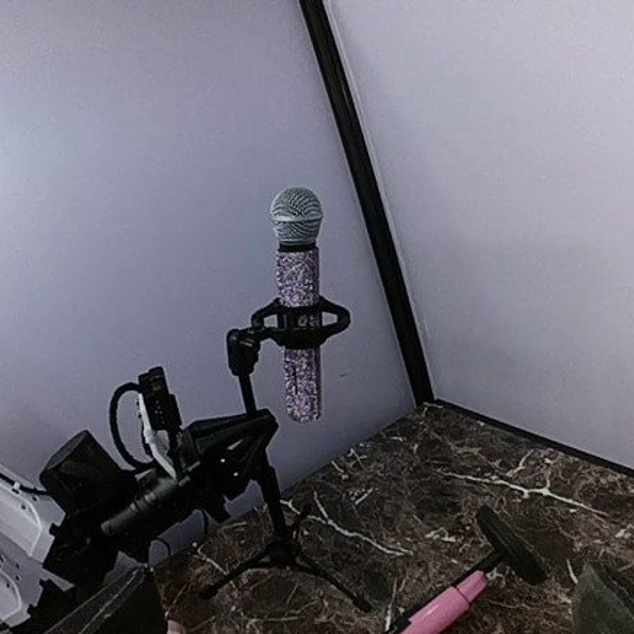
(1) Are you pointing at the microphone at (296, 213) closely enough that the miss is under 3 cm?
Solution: no
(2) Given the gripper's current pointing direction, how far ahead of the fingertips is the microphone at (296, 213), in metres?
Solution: 0.387
